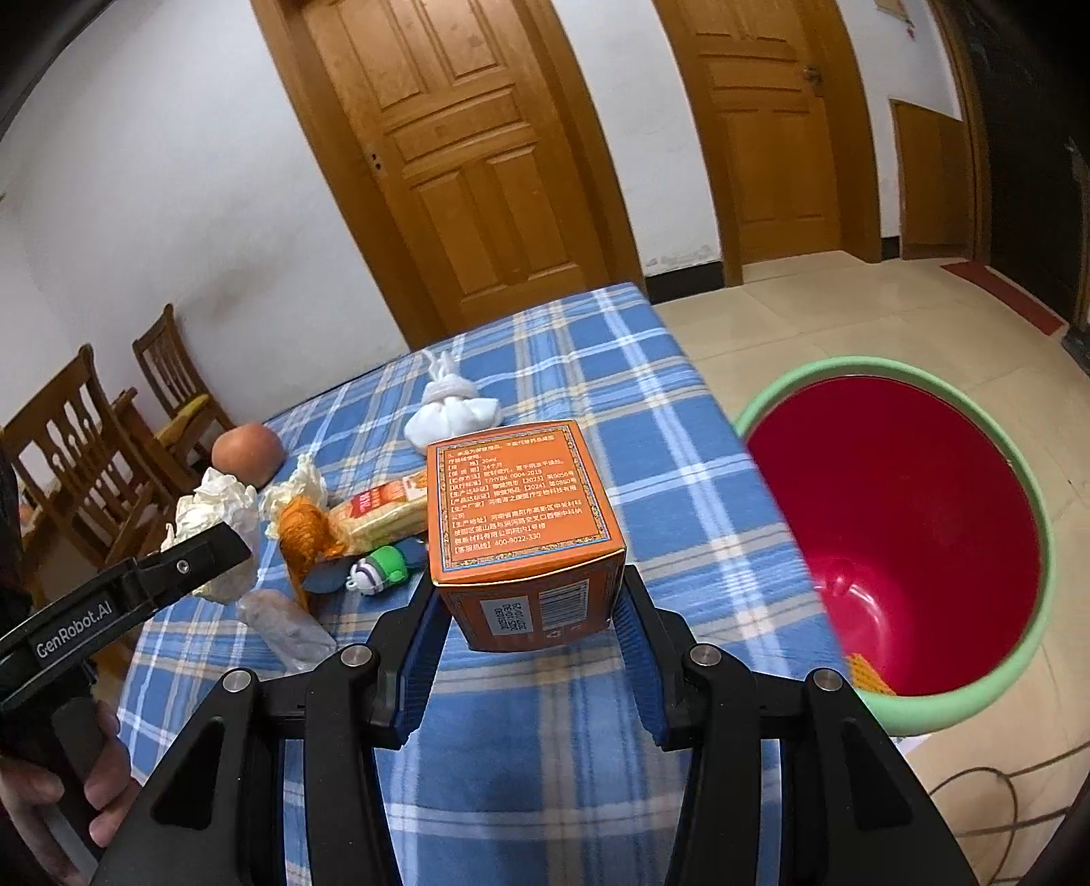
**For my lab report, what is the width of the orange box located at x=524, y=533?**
My estimate is 43 millimetres.

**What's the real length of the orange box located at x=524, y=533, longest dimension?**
That's around 63 millimetres.

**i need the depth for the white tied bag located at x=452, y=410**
About 271 millimetres from the camera.

